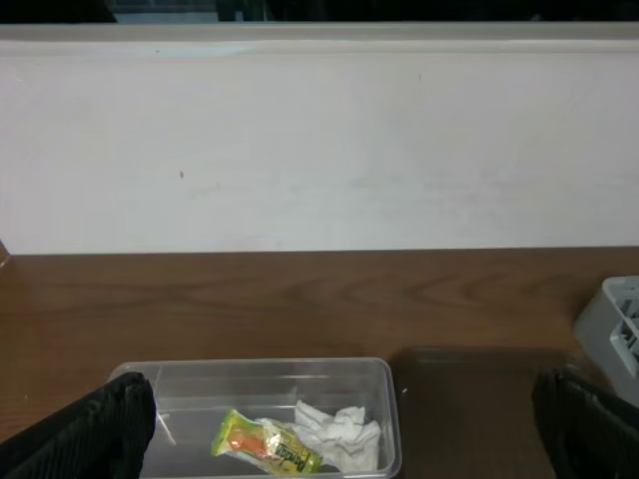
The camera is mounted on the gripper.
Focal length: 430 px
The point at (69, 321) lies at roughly 69.7 centimeters from the camera.
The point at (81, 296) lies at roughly 73.8 centimeters from the camera.
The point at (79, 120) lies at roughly 63.9 centimeters from the camera.
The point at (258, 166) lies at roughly 68.3 centimeters from the camera.
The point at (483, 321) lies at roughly 66.4 centimeters from the camera.
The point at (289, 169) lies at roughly 68.5 centimeters from the camera.
